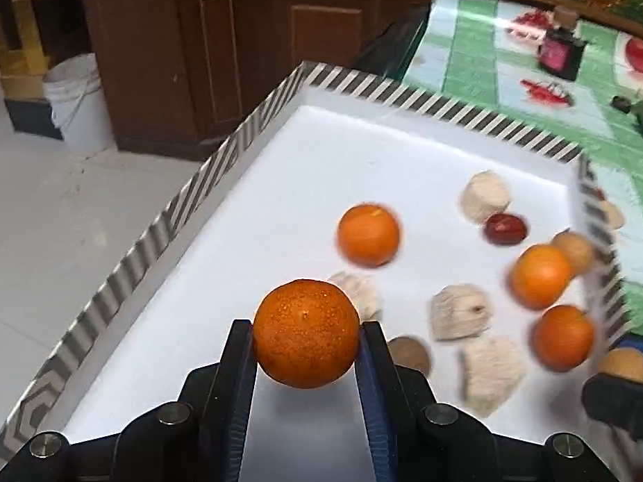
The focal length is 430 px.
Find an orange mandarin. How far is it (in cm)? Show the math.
Location: (307, 333)
Edge pixels: (306, 279), (306, 389)
Apparent size = 389 − 279 = 110 px
True size ≈ 3.0 cm
Distance = focal length × true size ÷ apparent size = 430 × 3.0 ÷ 110 = 11.7 cm
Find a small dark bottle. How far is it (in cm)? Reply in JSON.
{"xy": [559, 46], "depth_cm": 42.5}
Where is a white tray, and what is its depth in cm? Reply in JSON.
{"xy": [301, 167], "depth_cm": 26.8}
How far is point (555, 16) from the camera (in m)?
0.41
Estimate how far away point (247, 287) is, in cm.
20.0
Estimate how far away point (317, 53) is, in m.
1.32
